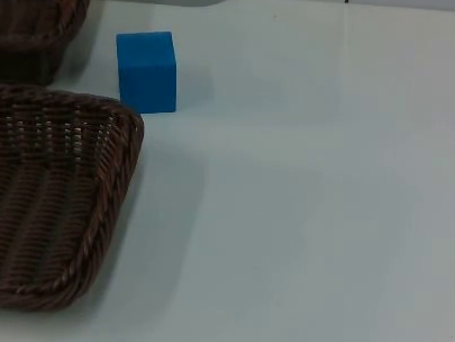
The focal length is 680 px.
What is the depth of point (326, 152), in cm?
57.1
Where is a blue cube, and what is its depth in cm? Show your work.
Location: (146, 70)
Opposite edges: (145, 33), (149, 113)
Span in the image = √((149 − 145)² + (113 − 33)²) = 80 px
Actual span ≈ 6.7 cm
Depth = focal length × actual span ÷ span in the image = 680 × 6.7 ÷ 80 = 57.0 cm
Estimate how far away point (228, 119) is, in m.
0.600
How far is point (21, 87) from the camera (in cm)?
52.2
